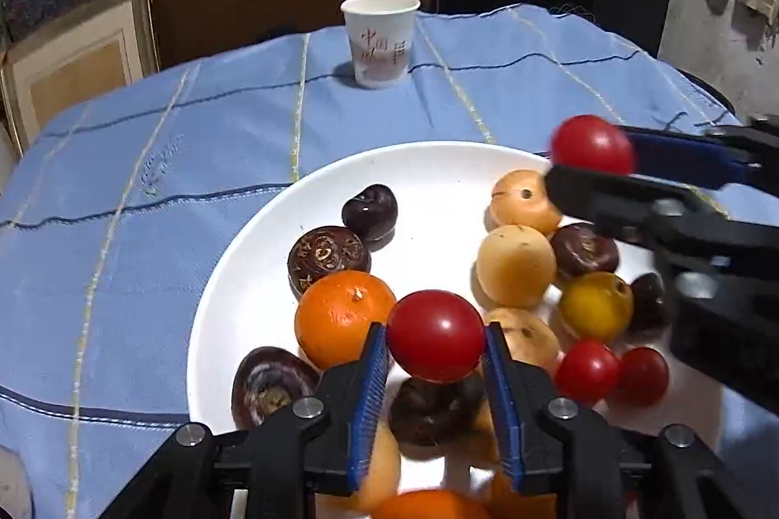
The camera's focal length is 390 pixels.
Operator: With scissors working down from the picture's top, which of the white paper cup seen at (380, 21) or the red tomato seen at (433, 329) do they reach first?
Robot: The white paper cup
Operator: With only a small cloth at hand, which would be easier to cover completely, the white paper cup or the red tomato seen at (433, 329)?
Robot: The red tomato
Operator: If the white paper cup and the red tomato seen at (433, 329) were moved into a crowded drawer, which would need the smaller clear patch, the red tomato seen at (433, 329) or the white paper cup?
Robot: The red tomato
